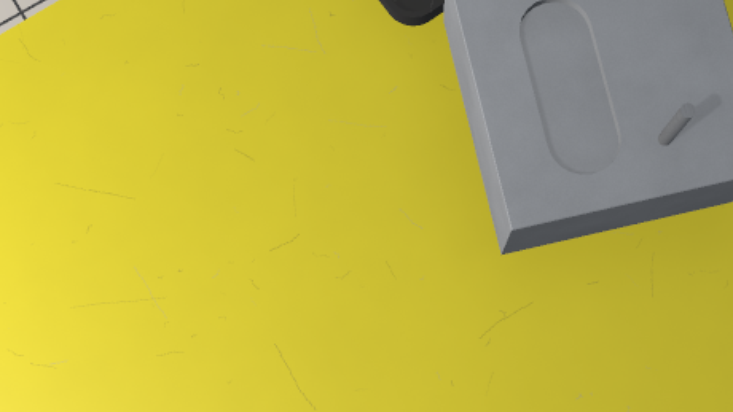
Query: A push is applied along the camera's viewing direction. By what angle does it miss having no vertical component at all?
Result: approximately 77 degrees
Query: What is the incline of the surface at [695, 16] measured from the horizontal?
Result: approximately 0 degrees
